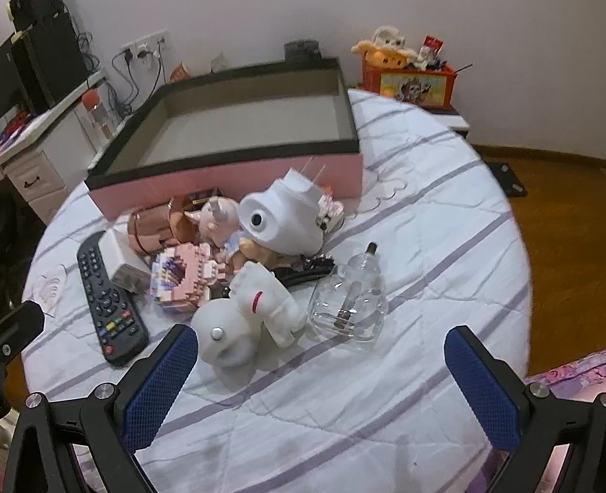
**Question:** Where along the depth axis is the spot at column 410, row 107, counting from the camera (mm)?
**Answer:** 353 millimetres

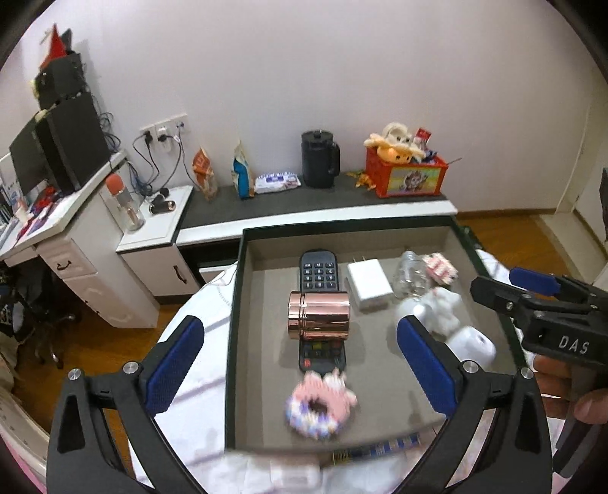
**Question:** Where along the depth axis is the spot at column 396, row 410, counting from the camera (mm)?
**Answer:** 169 millimetres

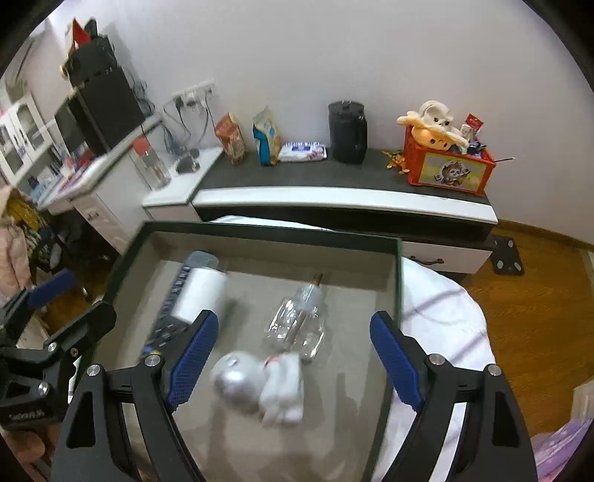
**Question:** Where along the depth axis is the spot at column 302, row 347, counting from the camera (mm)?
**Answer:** 181 millimetres

